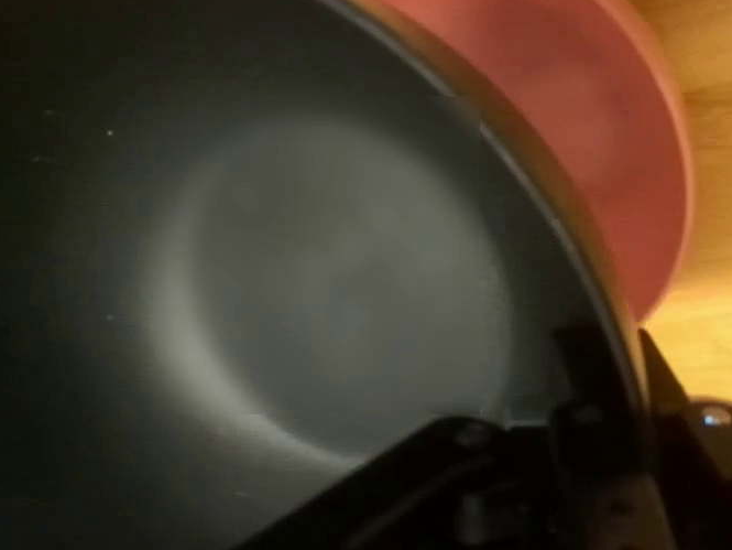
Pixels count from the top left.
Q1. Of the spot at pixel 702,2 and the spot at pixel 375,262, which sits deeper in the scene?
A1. The spot at pixel 702,2 is the more distant one.

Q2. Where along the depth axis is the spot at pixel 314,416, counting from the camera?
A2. 21.2 cm, roughly.

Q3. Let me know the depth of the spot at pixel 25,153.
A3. It's 16.8 cm away.

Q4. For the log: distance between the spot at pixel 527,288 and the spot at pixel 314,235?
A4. ~5.1 cm

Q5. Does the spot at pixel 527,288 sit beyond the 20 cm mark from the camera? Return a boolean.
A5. False

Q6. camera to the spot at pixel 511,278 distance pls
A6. The depth is 17.4 cm.

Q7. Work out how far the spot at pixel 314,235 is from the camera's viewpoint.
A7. Approximately 18.9 cm.

